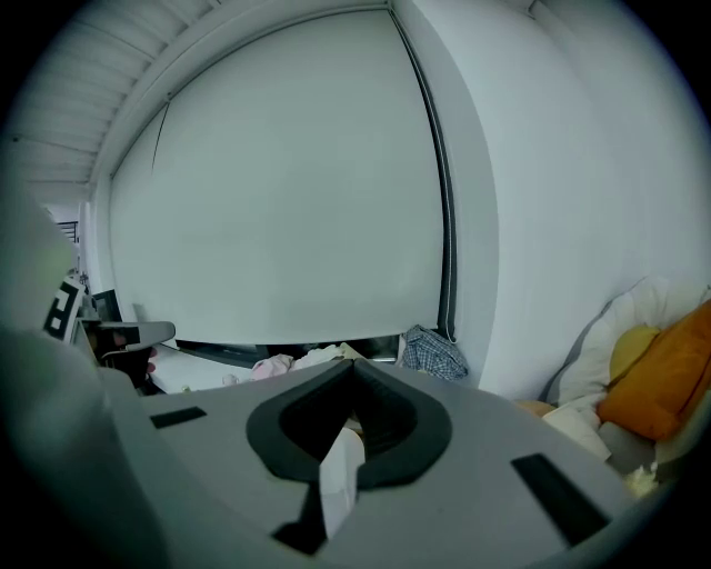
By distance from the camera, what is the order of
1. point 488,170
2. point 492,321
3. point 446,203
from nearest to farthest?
point 488,170 → point 492,321 → point 446,203

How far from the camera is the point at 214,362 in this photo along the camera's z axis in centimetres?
88.3

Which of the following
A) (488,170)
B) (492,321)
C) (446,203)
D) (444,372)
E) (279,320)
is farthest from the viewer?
(279,320)

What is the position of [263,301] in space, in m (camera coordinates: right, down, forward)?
(-0.403, 0.094, 0.674)

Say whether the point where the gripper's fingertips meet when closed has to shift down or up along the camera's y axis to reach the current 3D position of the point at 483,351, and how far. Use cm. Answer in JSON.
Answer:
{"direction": "down", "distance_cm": 15.6}

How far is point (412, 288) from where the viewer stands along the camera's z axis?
65.0 cm

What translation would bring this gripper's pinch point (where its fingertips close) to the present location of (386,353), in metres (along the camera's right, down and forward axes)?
(0.170, 0.357, 0.771)

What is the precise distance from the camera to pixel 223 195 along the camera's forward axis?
568mm

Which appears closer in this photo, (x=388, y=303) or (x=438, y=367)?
(x=438, y=367)

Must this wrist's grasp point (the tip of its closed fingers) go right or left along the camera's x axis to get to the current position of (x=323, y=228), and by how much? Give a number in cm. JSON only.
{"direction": "left", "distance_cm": 11.3}

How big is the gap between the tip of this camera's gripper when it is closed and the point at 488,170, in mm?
501

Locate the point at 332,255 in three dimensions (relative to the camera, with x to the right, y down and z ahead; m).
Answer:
(-0.089, -0.094, 0.620)

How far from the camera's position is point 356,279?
25.34 inches

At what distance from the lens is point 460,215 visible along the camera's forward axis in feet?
1.618

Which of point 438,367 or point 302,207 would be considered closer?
point 438,367

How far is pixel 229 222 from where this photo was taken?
1.950 feet

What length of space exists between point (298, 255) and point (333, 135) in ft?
1.576

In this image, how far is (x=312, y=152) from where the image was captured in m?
0.528

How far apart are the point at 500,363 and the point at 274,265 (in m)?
0.861

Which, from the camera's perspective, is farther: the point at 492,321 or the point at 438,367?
the point at 438,367

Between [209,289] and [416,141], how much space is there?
1.111 metres

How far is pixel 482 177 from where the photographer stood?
0.333 m

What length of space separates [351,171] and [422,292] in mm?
538

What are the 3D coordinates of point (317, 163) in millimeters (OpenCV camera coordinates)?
(-145, -428, 538)

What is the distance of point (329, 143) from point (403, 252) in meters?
0.499

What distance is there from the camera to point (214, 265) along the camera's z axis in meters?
0.638

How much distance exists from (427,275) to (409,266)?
3.31 inches
